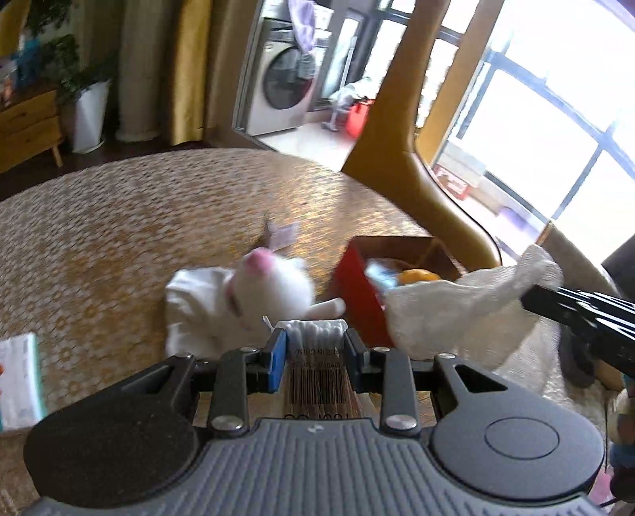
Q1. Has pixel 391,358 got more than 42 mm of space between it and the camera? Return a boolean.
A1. true

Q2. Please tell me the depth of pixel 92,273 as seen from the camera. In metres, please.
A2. About 0.315 m from the camera.

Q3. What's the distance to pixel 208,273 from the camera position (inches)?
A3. 14.6 in or so.

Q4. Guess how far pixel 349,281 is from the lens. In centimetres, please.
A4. Looks like 39.5 cm.

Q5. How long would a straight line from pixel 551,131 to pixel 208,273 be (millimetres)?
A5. Close to 2501 mm.

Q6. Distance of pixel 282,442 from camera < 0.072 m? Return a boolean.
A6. true

